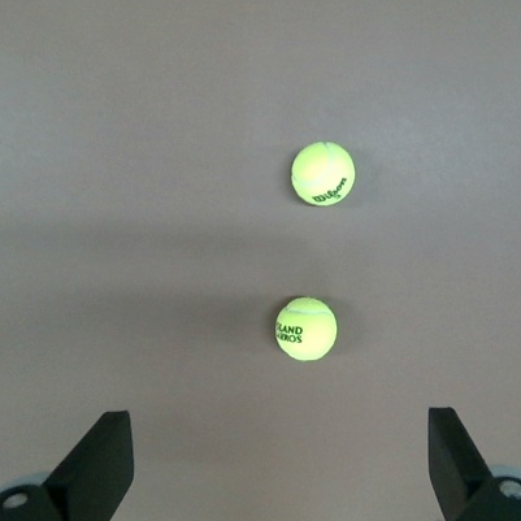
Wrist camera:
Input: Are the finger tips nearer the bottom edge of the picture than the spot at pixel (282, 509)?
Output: No.
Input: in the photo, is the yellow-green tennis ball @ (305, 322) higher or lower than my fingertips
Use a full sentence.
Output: The yellow-green tennis ball @ (305, 322) is higher in the photo.
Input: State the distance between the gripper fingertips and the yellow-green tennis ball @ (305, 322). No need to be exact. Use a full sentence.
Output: The separation between the fingertips and the yellow-green tennis ball @ (305, 322) measures 37 centimetres.
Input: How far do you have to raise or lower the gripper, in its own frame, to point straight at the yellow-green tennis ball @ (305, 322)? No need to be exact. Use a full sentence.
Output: The gripper's vertical error to the yellow-green tennis ball @ (305, 322), expressed in its own frame, is 8 centimetres down.
